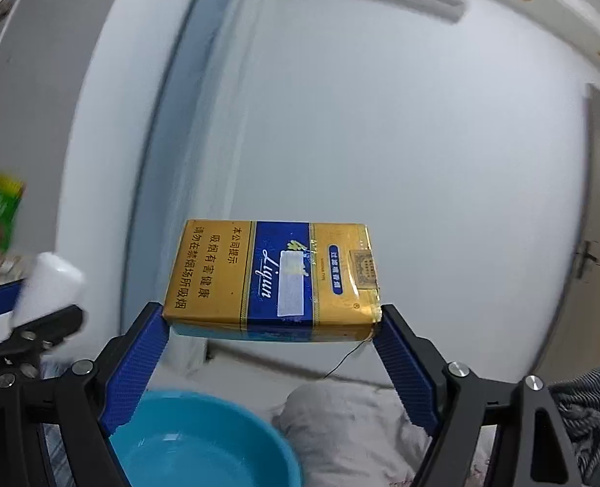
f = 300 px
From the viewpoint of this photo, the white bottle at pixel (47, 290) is five inches away.
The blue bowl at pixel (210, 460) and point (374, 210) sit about forty-seven inches from each other.
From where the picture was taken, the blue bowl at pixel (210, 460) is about eighteen inches away.
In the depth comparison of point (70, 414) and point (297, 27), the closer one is point (70, 414).
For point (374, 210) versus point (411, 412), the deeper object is point (374, 210).
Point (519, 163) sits forty-nine inches from the camera.
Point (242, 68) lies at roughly thirty-five inches from the camera.
